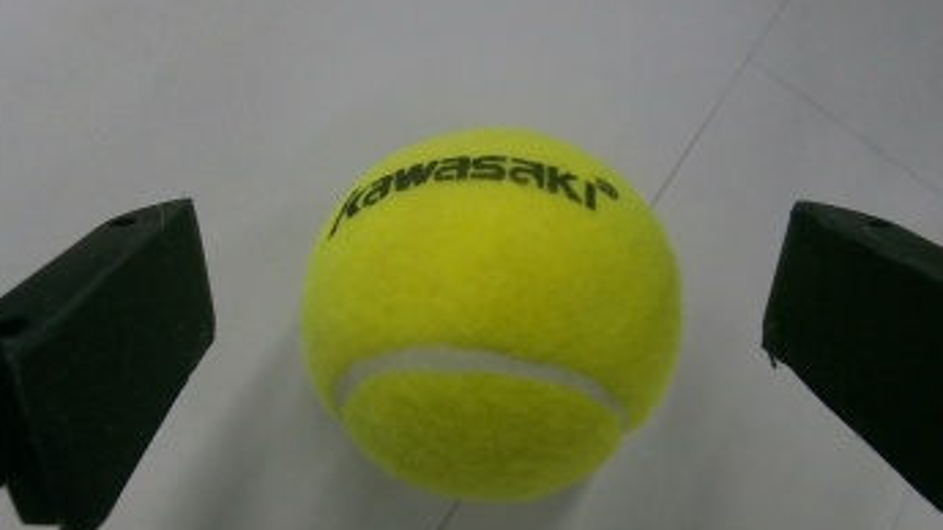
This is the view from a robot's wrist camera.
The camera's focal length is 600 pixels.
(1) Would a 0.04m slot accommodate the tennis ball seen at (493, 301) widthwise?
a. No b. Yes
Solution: a. No
